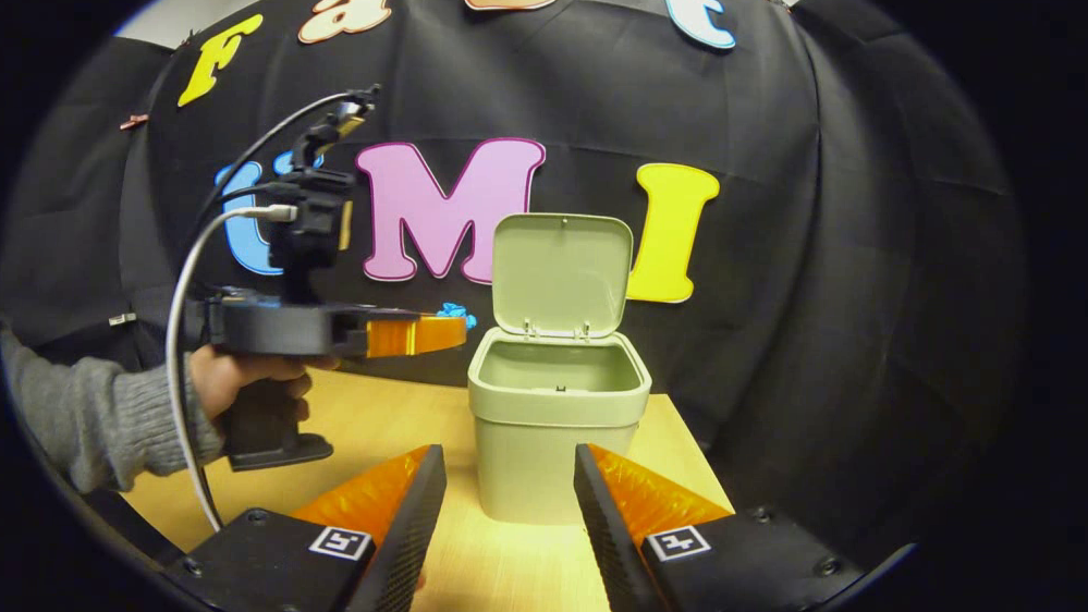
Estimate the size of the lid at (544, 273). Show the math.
True size ≈ 18.4 cm
Endpoints: (494, 271), (626, 278)
Apparent size = sqrt((626 - 494)^2 + (278 - 271)^2) = 132 px
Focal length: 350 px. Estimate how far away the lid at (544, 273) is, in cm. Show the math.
Depth = focal length * true size / apparent size = 350 * 18.4 / 132 = 48.8 cm
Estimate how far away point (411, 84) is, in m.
0.49
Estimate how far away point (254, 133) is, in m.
0.51
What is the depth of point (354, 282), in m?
0.67
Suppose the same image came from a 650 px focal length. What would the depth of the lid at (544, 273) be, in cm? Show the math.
Depth = focal length * true size / apparent size = 650 * 18.4 / 132 = 90.6 cm
